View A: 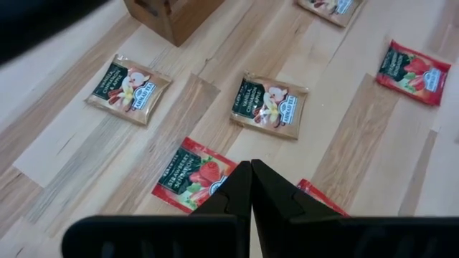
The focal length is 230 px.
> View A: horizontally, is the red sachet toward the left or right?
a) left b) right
b)
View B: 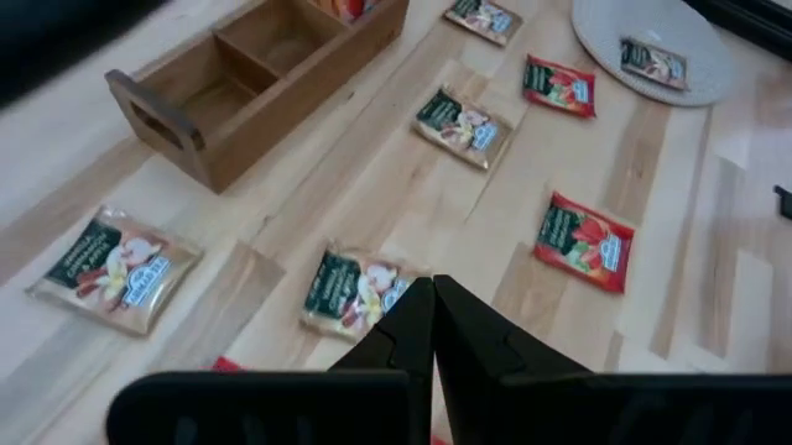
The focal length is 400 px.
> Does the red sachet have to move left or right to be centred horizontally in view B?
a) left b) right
a)
